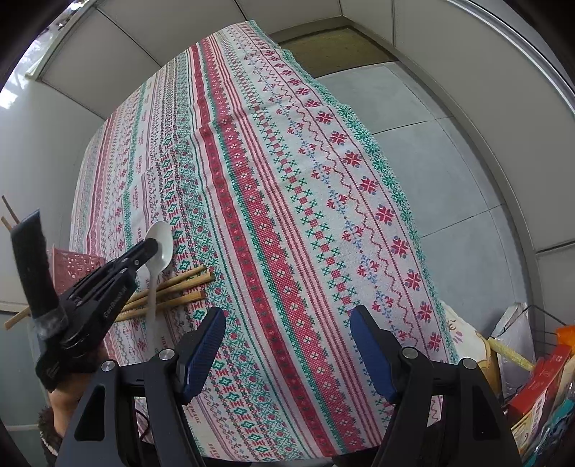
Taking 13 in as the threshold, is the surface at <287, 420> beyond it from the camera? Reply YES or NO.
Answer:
NO
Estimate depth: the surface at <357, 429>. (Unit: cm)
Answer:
14.5 cm
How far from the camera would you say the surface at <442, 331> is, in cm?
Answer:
14.9 cm
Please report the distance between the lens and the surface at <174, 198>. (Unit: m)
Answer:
0.230 m
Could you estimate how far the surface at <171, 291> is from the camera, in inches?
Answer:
8.4 in
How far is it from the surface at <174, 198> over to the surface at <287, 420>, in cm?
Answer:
26.6 cm
